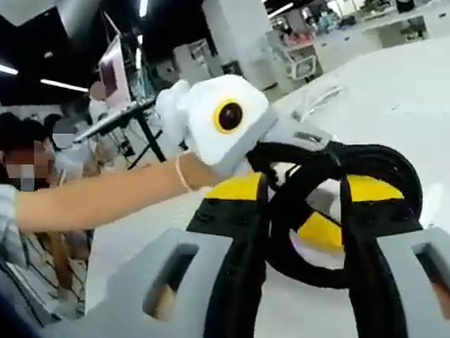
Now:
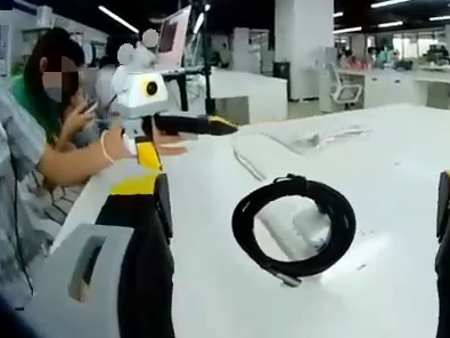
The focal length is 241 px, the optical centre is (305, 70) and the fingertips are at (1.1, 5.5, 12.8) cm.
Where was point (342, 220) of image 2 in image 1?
[395, 174]
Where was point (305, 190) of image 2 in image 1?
[337, 167]
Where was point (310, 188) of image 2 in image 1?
[343, 162]
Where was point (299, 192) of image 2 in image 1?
[333, 176]
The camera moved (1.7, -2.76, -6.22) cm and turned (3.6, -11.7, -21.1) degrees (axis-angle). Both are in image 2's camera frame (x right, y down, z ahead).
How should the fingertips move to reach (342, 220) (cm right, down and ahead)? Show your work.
Same point in image 1: (395, 174)
Lens distortion: large, but it has little effect on this depth
With the camera's turn undone = (395, 174) rotated by (-3.6, 11.7, 21.1) degrees = (405, 241)
Disparity in x = 405 - 342 = 63 px
Pixels from centre = 405 - 305 = 100 px
Depth = (focal length × move right - pixels from centre × move ahead) / disparity = (241 × 1.7 - 100 × (-6.22)) / 63 = (409.7 - (-622)) / 63 = 1031.7 / 63 = 16.4 cm
Right of the camera ≈ 2.9 cm
Down from the camera ≈ 12.1 cm
From the fingertips = (right, down, depth) - fingertips = (2.9, 12.1, 16.4) - (1.1, 5.5, 12.8) = (1.8, 6.6, 3.6) cm
If I closed now, would that point be between the fingertips? no
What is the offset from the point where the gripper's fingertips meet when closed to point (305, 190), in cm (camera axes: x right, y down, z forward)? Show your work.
Same point in image 1: (337, 167)
Lens distortion: large, but it has little effect on this depth
With the camera's turn undone = (337, 167) rotated by (-3.6, 11.7, 21.1) degrees = (346, 203)
Disparity in x = 346 - 305 = 41 px
Pixels from centre = 346 - 305 = 41 px
Depth = (focal length × move right - pixels from centre × move ahead) / disparity = (241 × 1.7 - 41 × (-6.22)) / 41 = (409.7 - (-255.02)) / 41 = 664.72 / 41 = 16.2 cm
Right of the camera ≈ 0.0 cm
Down from the camera ≈ 8.8 cm
From the fingertips = (right, down, depth) - fingertips = (0.0, 8.8, 16.2) - (1.1, 5.5, 12.8) = (-1.1, 3.3, 3.4) cm
If I closed now, would that point be between the fingertips? no
